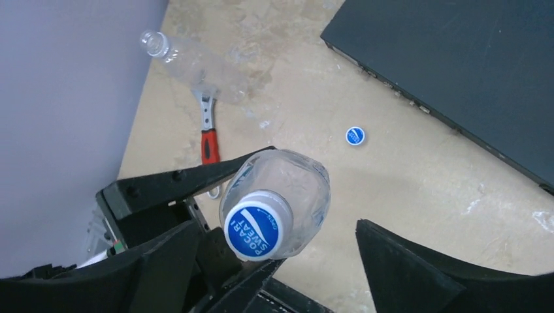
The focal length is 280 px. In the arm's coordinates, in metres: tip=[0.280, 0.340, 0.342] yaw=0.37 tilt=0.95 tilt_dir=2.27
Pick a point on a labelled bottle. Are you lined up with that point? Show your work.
Labelled bottle: pixel (274, 205)
Where the gripper would land if lowered vertically: (277, 229)
Offset right in the image ≈ 0.006 m
Offset up in the image ≈ 0.013 m
Image right, in the arm's axes = (cos(yaw), sin(yaw)) = (cos(0.37), sin(0.37)) = (0.932, 0.362)
Image up, in the arm's axes = (-sin(yaw), cos(yaw)) = (-0.362, 0.932)
Move = offset right × image right + offset up × image up = 0.006 × (0.932, 0.362) + 0.013 × (-0.362, 0.932) = (0.001, 0.014) m
New position = tip + move = (0.280, 0.340) + (0.001, 0.014) = (0.281, 0.354) m
Length of the move = √(0.001² + 0.014²) = 0.014 m
Lined up (within 0.02 m)? 0.014 < 0.02, so yes
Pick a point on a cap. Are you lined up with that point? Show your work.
Cap: pixel (259, 220)
Where the gripper would land if lowered vertically: (277, 229)
Offset right in the image ≈ 0.000 m
Offset up in the image ≈ 0.006 m
Image right, in the arm's axes = (cos(yaw), sin(yaw)) = (cos(0.37), sin(0.37)) = (0.932, 0.362)
Image up, in the arm's axes = (-sin(yaw), cos(yaw)) = (-0.362, 0.932)
Move = offset right × image right + offset up × image up = 0.000 × (0.932, 0.362) + 0.006 × (-0.362, 0.932) = (-0.002, 0.006) m
New position = tip + move = (0.280, 0.340) + (-0.002, 0.006) = (0.278, 0.346) m
Length of the move = √((-0.002)² + 0.006²) = 0.006 m
Lined up (within 0.02 m)? 0.006 < 0.02, so yes
